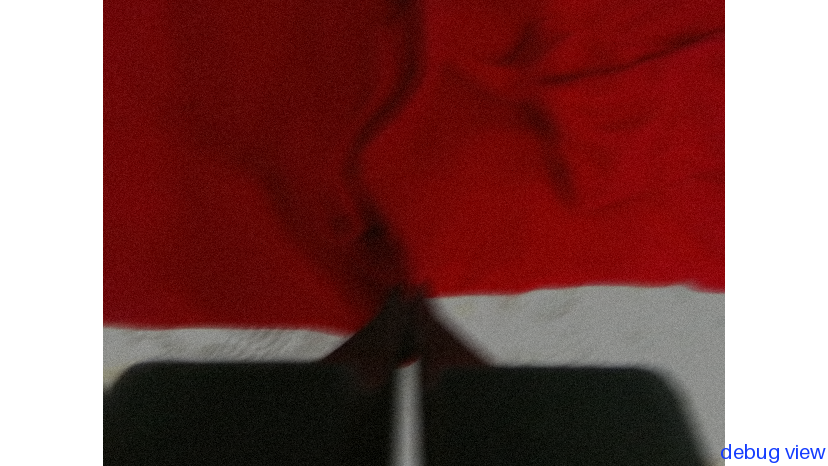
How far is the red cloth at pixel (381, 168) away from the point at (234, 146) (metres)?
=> 0.062 meters or so.
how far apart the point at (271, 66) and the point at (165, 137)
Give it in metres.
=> Straight line: 0.052 meters.
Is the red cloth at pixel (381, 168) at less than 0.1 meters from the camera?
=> no
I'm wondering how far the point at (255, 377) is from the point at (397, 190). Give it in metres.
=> Close to 0.158 meters.
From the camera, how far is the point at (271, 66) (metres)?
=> It's about 0.166 meters away.
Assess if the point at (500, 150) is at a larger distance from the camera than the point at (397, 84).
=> yes
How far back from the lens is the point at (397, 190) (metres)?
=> Close to 0.188 meters.
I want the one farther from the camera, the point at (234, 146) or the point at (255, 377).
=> The point at (234, 146) is deeper.
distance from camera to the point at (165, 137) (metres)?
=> Around 0.163 meters.
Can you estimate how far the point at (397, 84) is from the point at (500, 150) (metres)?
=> Roughly 0.063 meters.
